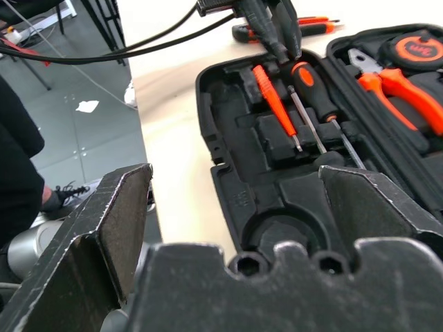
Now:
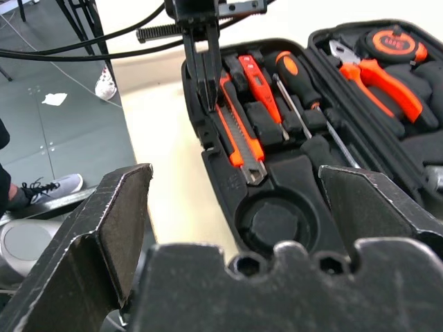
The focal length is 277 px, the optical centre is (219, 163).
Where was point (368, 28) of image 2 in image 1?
[392, 34]
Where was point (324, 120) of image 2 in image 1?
[340, 133]
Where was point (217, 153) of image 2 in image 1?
[226, 168]
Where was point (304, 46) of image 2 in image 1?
[322, 56]
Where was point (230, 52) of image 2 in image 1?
[245, 64]
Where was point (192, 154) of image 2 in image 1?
[204, 168]
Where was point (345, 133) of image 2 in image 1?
[362, 148]
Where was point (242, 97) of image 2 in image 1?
[255, 111]
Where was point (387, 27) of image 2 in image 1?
[414, 32]
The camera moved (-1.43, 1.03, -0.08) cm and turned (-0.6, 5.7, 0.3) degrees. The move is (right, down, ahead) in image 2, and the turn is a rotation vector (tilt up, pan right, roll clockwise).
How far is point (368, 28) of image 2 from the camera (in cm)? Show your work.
Same point in image 1: (392, 34)
Lens distortion: small
Without the rotation = (392, 34) rotated by (0.6, -5.7, -0.3) degrees = (356, 37)
Parallax in x = 356 - 368 = -12 px
Pixels from centre = 356 - 219 = 137 px
Depth = (focal length * move right - pixels from centre * move ahead) / parallax = (277 * (-1.43) - 137 * (-0.08)) / (-12) = (-396.11 - (-10.96)) / (-12) = -385.15 / (-12) = 32.1 cm
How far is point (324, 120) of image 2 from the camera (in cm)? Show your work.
Same point in image 1: (340, 133)
Lens distortion: small
Without the rotation = (340, 133) rotated by (0.6, -5.7, -0.3) degrees = (308, 131)
Parallax in x = 308 - 324 = -16 px
Pixels from centre = 308 - 219 = 89 px
Depth = (focal length * move right - pixels from centre * move ahead) / parallax = (277 * (-1.43) - 89 * (-0.08)) / (-16) = (-396.11 - (-7.12)) / (-16) = -388.99 / (-16) = 24.3 cm
